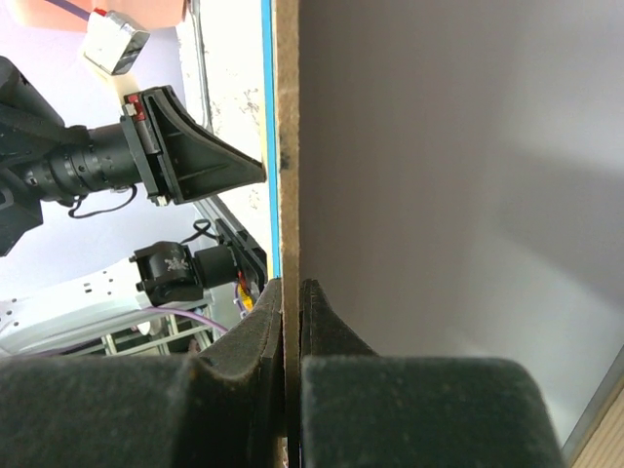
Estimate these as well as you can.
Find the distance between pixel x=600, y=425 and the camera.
~16.2 cm
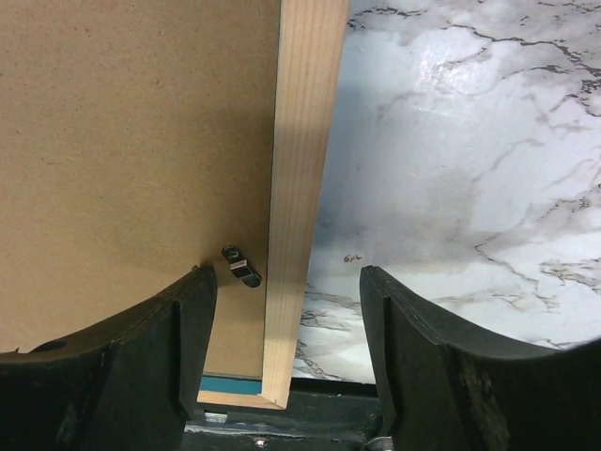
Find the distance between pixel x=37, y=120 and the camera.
~11.3 cm
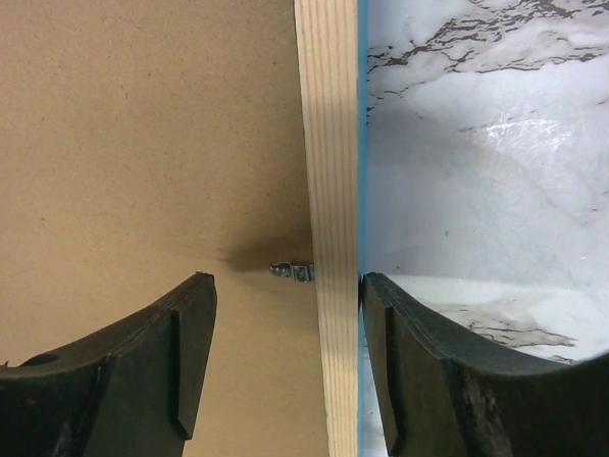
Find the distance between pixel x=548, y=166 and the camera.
~12.1 cm
